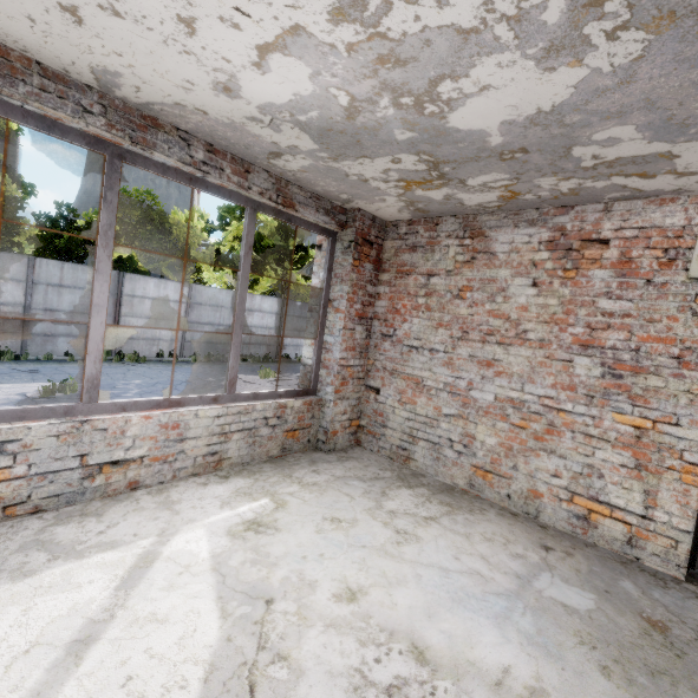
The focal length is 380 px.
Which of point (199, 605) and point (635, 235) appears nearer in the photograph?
point (199, 605)

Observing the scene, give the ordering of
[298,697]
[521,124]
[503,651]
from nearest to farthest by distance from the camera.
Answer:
[298,697], [503,651], [521,124]

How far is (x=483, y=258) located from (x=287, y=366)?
1756 cm

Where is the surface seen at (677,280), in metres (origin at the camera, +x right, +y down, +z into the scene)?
(2.82, -0.59, 3.16)

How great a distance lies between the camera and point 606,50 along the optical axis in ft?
5.73

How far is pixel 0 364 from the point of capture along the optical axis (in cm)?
1282

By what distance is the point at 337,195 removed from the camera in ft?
14.5

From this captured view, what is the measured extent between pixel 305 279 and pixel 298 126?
28.3 metres

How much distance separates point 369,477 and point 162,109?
4.03 metres

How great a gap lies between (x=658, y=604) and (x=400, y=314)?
11.8 feet

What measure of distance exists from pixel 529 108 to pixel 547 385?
258 centimetres

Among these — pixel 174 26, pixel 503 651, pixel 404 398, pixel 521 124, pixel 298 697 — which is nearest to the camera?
pixel 298 697

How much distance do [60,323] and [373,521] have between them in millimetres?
16381

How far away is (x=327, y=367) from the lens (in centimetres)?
503

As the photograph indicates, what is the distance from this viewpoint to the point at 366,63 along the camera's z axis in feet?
6.84

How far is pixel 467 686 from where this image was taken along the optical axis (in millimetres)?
1942

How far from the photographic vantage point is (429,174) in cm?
345

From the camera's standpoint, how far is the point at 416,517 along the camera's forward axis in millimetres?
3594

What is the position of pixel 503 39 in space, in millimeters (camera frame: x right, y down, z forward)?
(749, -1496, 1777)

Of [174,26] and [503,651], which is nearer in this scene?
[174,26]

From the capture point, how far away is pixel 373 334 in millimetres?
5291

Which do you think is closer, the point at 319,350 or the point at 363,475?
the point at 363,475

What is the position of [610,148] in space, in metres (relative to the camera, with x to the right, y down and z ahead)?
(1.84, -1.41, 2.58)
